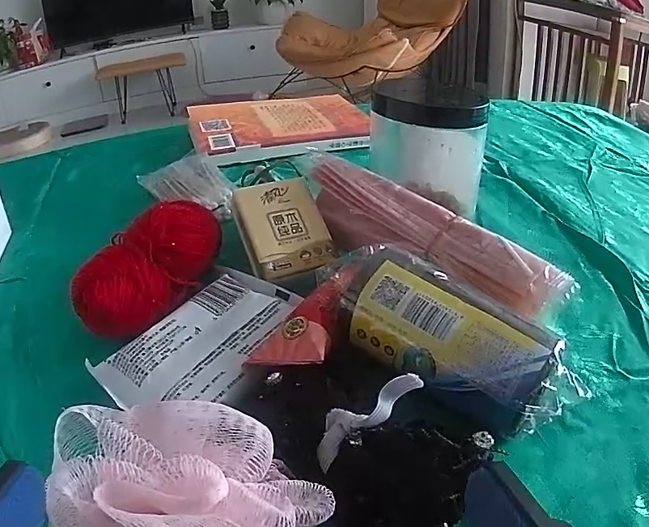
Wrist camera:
Estimate the true distance between the surface at column 288, row 2 and the surface at column 205, row 5. Answer in m. Roughly is fine. Reply in plain English.
Answer:
Best guess: 0.5m.
Estimate how far from the lens the surface at column 205, row 5 is. Answer in m. Roughly is fine. Reply in plain English.
Answer:
About 2.6m from the camera.
How far is the surface at column 612, row 145 away from the surface at column 617, row 83, in m? Roughly is fine. Reply in plain English.
Answer:
Looks like 1.6m.
For the surface at column 617, row 83 and the surface at column 407, row 456, whose distance to the camera is larger? Reply in plain English.
Answer:
The surface at column 617, row 83 is further.
